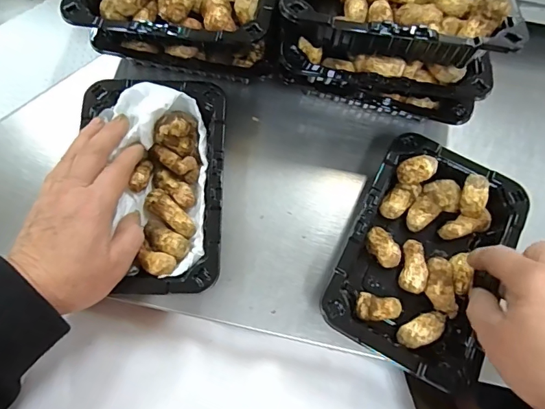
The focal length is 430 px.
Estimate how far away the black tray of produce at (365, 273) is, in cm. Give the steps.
Edges: (467, 159), (393, 361)
True size: about 18.4 cm
Apparent size = sqrt((467 - 393)^2 + (361 - 159)^2) = 215 px
Distance = focal length * true size / apparent size = 430 * 18.4 / 215 = 36.8 cm
